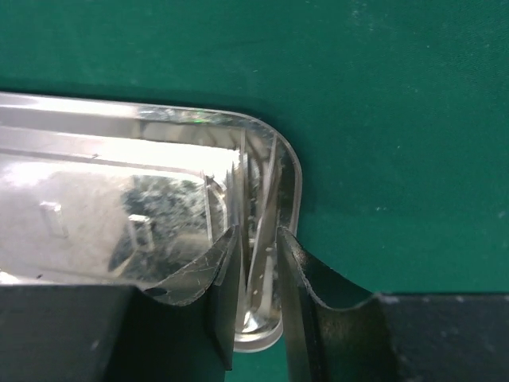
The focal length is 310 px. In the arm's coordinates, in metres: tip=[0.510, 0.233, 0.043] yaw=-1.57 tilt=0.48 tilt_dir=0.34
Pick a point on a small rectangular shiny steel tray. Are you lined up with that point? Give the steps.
Small rectangular shiny steel tray: pixel (119, 191)
Going straight down, the gripper lands at: (263, 216)
Error right in the picture ≈ -0.084 m
Error up in the picture ≈ 0.007 m
Picture right, in the arm's axes = (cos(yaw), sin(yaw)) = (cos(-1.57), sin(-1.57)) = (0.001, -1.000)
Picture up, in the arm's axes = (-sin(yaw), cos(yaw)) = (1.000, 0.001)
Move = error right * picture right + error up * picture up = -0.084 * (0.001, -1.000) + 0.007 * (1.000, 0.001) = (0.007, 0.084) m
New position = tip + move = (0.510, 0.233) + (0.007, 0.084) = (0.517, 0.317) m
Distance to move = sqrt(0.007^2 + 0.084^2) = 0.084 m
Lined up (within 0.02 m)? 0.084 >= 0.02, so no
